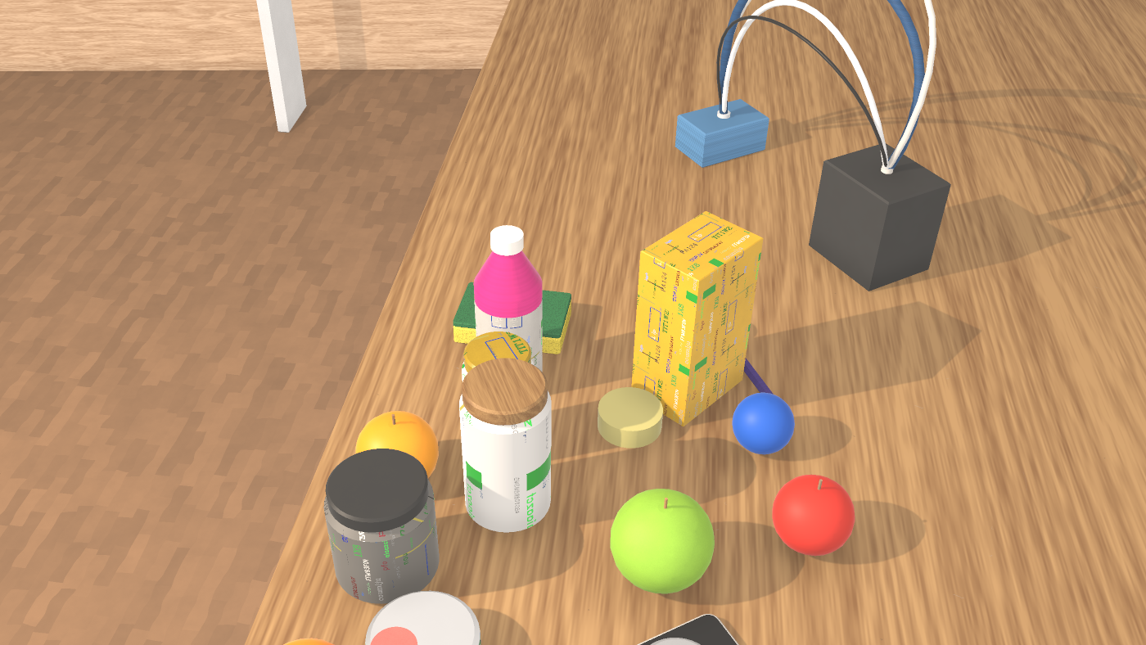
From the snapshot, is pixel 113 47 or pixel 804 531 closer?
pixel 804 531

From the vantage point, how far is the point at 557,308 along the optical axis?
3.739ft

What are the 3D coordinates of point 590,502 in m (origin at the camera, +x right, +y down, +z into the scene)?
(0.016, 0.159, 0.963)

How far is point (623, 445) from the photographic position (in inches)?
40.05

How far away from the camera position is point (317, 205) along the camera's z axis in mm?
2817

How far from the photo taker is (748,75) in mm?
1657

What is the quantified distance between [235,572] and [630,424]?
3.694ft

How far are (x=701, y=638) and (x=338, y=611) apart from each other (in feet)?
0.943

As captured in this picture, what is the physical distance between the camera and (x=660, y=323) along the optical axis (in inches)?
39.25

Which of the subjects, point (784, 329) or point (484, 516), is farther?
point (784, 329)

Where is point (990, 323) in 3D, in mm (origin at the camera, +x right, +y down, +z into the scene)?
(450, 1, 1178)

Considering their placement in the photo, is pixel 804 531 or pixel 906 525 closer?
pixel 804 531

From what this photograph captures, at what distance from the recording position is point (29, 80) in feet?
11.022

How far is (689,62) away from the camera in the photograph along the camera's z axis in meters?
1.690

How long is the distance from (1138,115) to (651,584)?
1161mm

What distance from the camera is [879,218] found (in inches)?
45.96

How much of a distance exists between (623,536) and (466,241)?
1.742 ft

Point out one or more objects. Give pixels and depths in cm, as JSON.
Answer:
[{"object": "box", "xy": [695, 313], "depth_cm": 95.8}, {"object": "cylinder", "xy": [629, 417], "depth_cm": 101.9}]
